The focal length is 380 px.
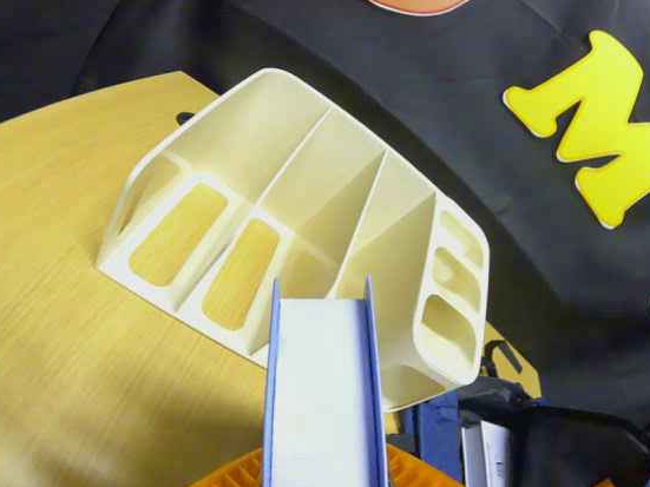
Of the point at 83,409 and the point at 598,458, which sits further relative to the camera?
the point at 598,458

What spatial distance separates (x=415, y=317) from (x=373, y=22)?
1.713ft

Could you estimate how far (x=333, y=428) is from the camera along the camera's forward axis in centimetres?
10.7

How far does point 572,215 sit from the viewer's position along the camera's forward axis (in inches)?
23.12

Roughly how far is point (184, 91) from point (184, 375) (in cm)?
52.0

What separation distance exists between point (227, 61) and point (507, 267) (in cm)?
68.0

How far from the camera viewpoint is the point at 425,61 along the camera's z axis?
0.527 meters

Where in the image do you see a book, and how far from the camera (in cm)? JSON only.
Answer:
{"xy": [326, 421], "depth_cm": 10.9}

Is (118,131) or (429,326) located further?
(118,131)

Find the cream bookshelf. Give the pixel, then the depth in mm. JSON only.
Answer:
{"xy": [301, 221], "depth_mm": 463}

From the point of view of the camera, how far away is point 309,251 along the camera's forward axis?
1.531 feet

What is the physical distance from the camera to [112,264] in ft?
0.961

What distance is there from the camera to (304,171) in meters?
0.420

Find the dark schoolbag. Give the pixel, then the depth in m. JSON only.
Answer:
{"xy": [571, 456], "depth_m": 0.313}

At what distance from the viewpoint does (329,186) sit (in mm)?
430

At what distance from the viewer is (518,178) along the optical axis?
23.21 inches

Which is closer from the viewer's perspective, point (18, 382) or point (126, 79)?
point (18, 382)

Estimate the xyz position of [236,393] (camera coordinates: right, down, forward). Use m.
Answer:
(-0.077, 0.145, 0.292)

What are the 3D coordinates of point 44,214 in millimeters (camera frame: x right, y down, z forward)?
(-263, -43, 280)

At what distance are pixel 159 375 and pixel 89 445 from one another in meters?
0.089
